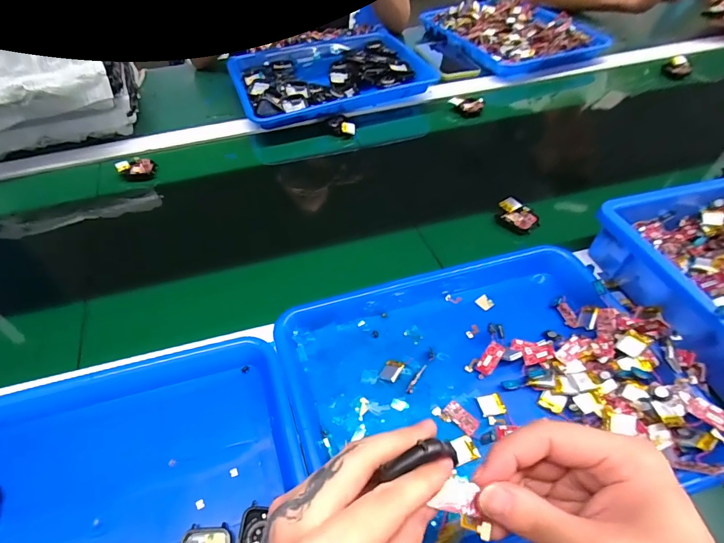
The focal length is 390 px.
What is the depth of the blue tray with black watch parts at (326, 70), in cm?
69.3
